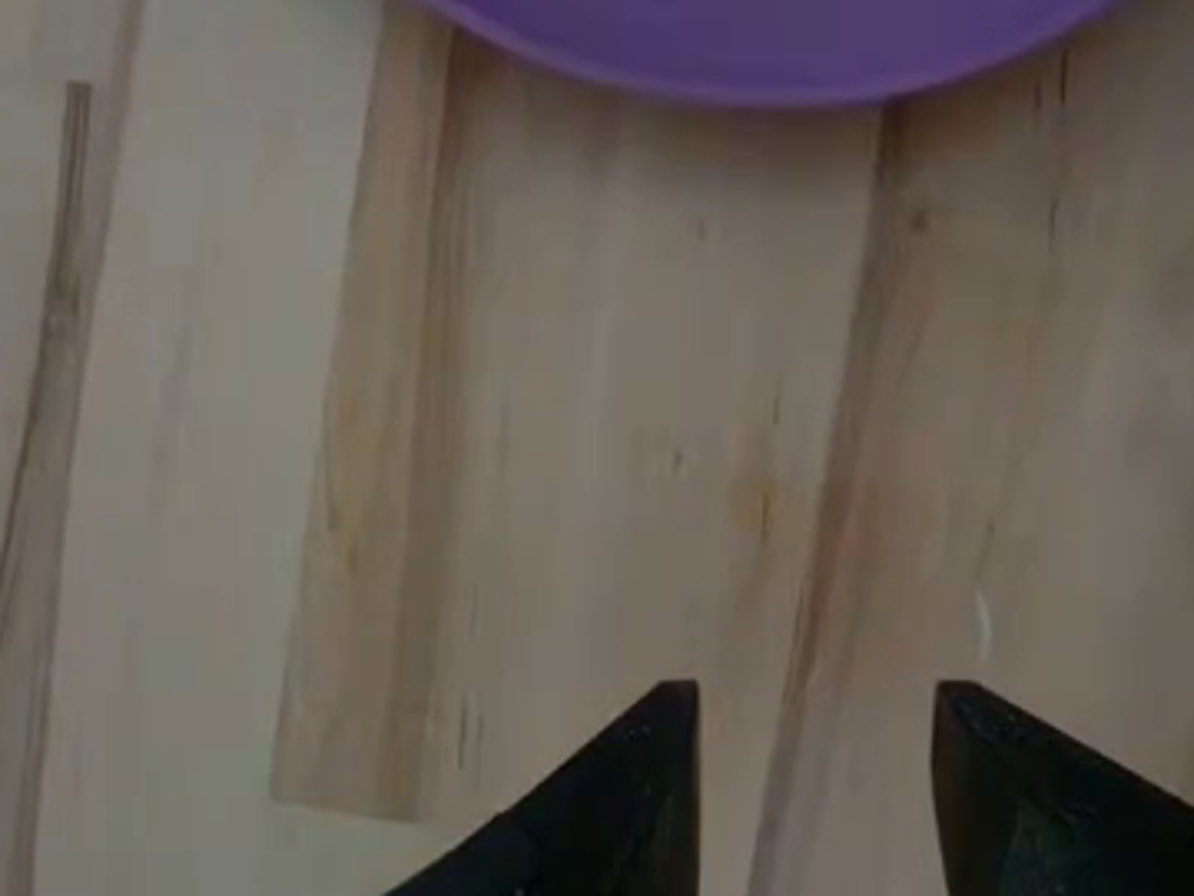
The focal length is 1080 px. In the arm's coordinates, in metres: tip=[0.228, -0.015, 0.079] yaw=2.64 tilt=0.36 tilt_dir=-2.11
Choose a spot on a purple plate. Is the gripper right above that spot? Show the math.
Purple plate: at (704, 24)
Where the gripper would land: (788, 663)
Error right in the picture ≈ -0.015 m
Error up in the picture ≈ 0.110 m
Picture right, in the arm's axes = (cos(yaw), sin(yaw)) = (cos(2.64), sin(2.64)) = (-0.877, 0.481)
Picture up, in the arm's axes = (-sin(yaw), cos(yaw)) = (-0.481, -0.877)
Move = error right * picture right + error up * picture up = -0.015 * (-0.877, 0.481) + 0.110 * (-0.481, -0.877) = (-0.040, -0.104) m
New position = tip + move = (0.228, -0.015) + (-0.040, -0.104) = (0.188, -0.119) m
Length of the move = sqrt((-0.040)^2 + (-0.104)^2) = 0.111 m
Lined up (within 0.02 m)? 0.111 >= 0.02, so no
